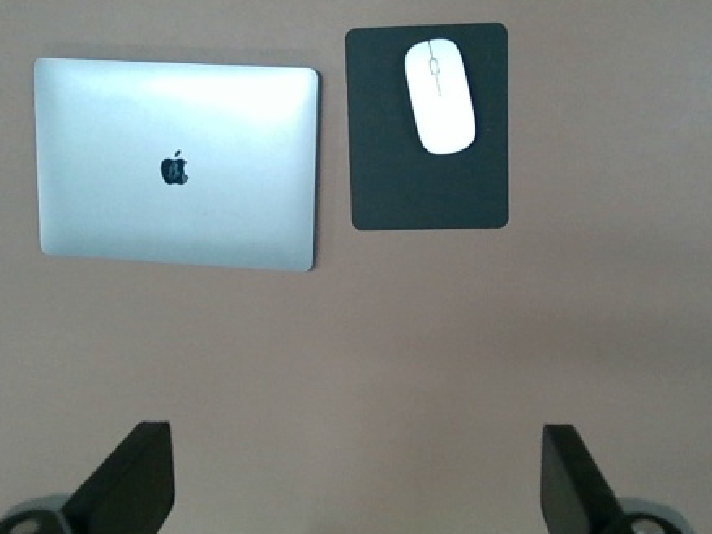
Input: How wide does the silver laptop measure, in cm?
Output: 21.1
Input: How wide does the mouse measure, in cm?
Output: 5.9
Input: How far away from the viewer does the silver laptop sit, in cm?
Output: 66.5
